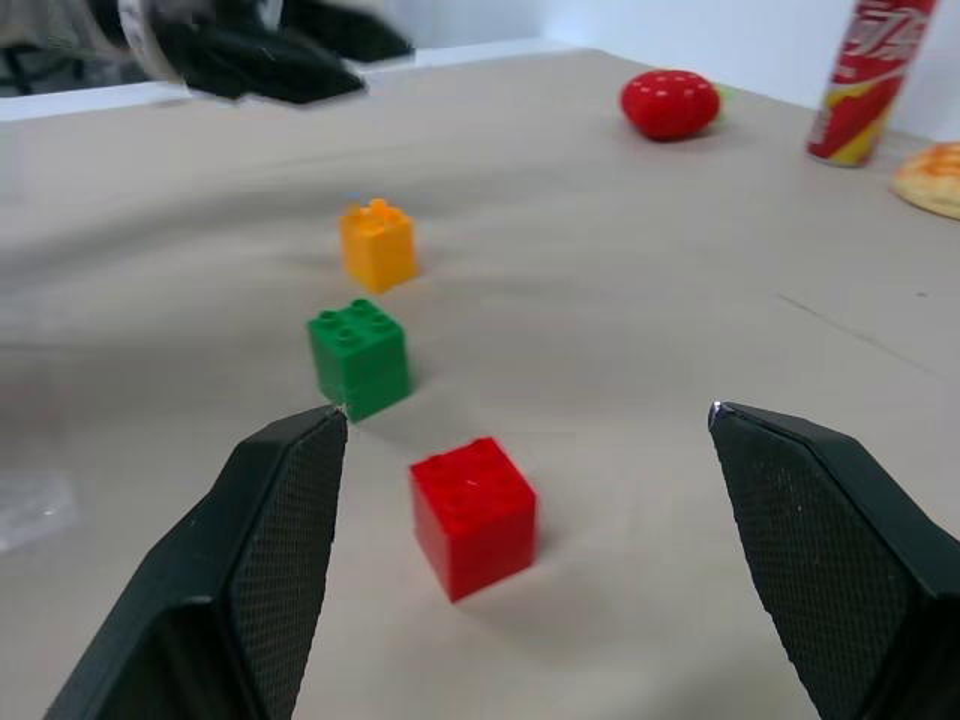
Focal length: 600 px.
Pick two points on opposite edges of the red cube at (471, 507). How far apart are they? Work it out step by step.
Real size ~ 4.6 cm
Opposite edges: (446, 452), (505, 578)
Apparent size = sqrt((505 - 446)**2 + (578 - 452)**2) = 139 px
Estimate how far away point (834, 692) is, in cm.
6.9
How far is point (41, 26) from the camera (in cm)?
28.2
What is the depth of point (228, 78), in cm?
26.3
